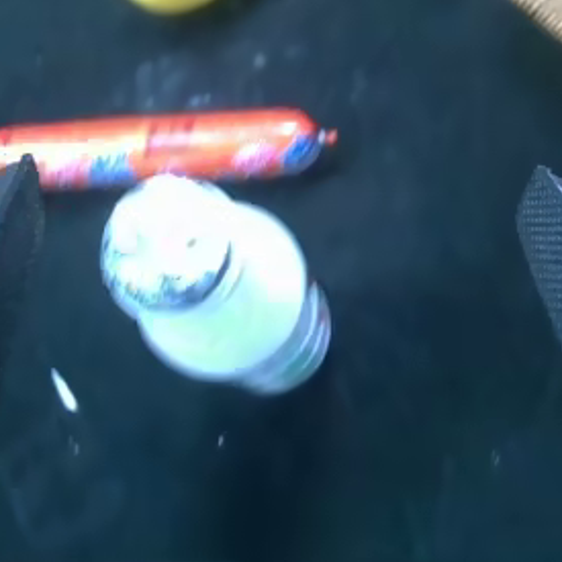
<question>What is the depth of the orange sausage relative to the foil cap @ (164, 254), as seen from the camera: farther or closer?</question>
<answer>Farther.</answer>
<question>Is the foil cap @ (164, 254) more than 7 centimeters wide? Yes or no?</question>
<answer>No.</answer>
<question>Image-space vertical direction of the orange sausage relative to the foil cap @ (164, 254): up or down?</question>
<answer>Up.</answer>
